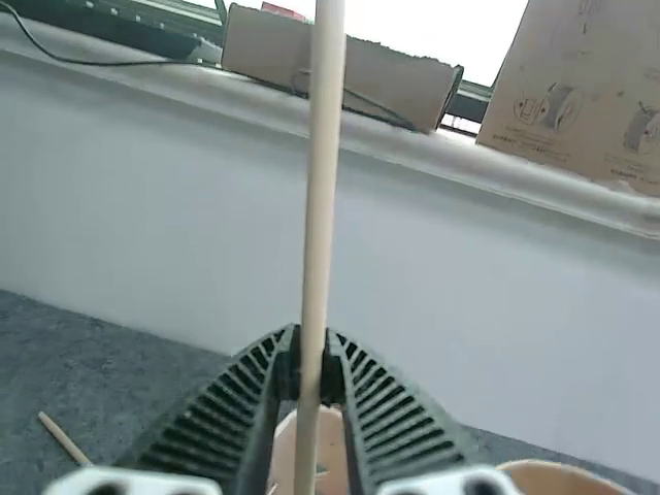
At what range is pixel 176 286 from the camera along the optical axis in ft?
1.548

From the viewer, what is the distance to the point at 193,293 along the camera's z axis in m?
0.473

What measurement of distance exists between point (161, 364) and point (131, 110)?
0.236 meters

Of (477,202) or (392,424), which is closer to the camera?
(392,424)

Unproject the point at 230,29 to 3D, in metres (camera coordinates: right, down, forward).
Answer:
(-0.070, -0.157, 0.349)

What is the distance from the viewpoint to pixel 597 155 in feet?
1.288

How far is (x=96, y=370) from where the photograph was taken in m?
0.425

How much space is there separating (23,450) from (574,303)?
45.4cm

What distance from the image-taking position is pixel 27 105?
16.37 inches

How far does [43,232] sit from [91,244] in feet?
0.159

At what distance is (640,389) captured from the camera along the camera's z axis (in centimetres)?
43.2

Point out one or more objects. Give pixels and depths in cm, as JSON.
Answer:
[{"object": "white wall", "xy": [156, 197], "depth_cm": 44.1}]

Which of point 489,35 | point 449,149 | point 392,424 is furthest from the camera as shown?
point 489,35

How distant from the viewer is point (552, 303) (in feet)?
1.388

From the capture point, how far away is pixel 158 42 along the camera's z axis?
1.182ft

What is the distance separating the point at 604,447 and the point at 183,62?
0.516 m

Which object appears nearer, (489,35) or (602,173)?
(602,173)

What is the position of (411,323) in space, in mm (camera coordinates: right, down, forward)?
(83, 78, 453)
